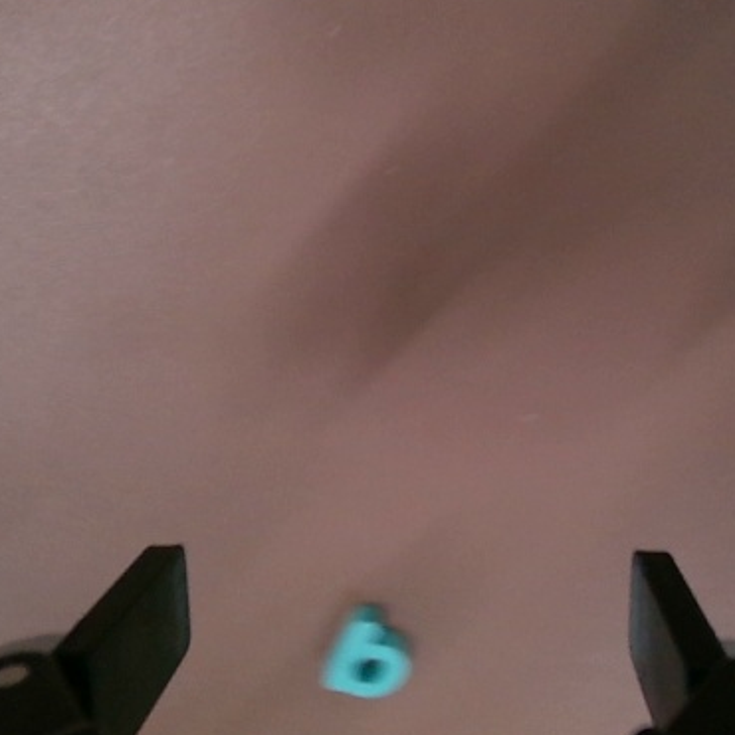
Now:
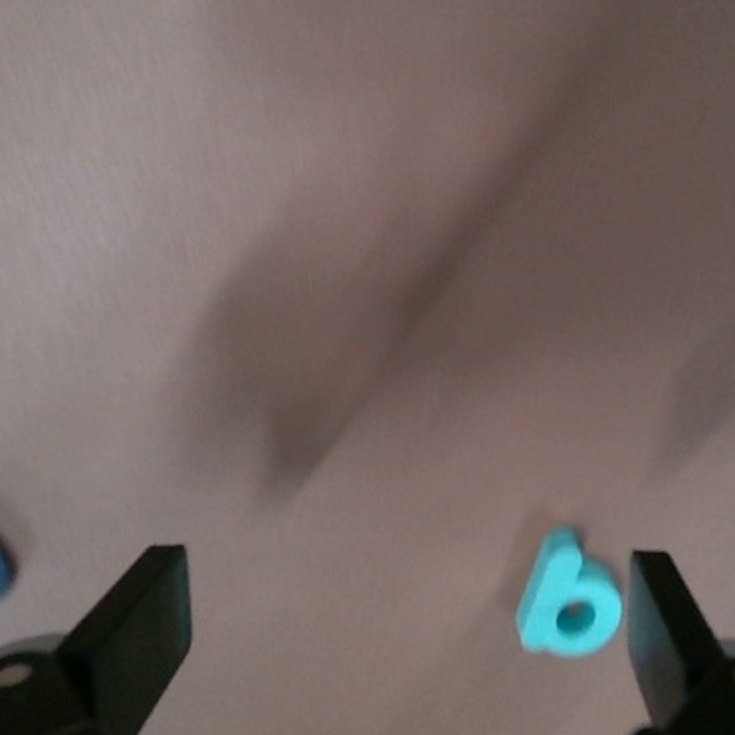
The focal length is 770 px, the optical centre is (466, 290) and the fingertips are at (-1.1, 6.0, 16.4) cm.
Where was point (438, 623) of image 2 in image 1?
[263, 663]
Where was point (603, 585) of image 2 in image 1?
[396, 648]
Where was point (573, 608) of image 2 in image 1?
[368, 663]
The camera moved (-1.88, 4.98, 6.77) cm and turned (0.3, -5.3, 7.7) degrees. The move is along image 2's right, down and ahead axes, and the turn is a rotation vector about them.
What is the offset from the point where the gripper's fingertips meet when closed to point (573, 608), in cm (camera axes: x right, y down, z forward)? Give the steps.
Same point in image 1: (368, 663)
Lens distortion: small
With the camera's turn undone = (368, 663) rotated by (-0.3, 5.3, -7.7) degrees = (490, 671)
Disparity in x = 490 - 573 = -83 px
Pixels from centre = 490 - 466 = 24 px
Depth = (focal length · move right - pixels from centre · move ahead) / disparity = (770 · (-1.88) - 24 · 6.77) / (-83) = (-1447.6 - 162.48) / (-83) = -1610.08 / (-83) = 19.4 cm
Right of the camera = (x - centre x) · depth / focal length = (573 - 466) · 19.4 / 770 = 2.7 cm
Down from the camera = (y - centre y) · depth / focal length = (608 - 290) · 19.4 / 770 = 8.0 cm
Offset = (right, down, depth) - fingertips = (2.7, 8.0, 19.4) - (-1.1, 6.0, 16.4) = (3.8, 2.0, 3.0) cm
Between the fingers? no
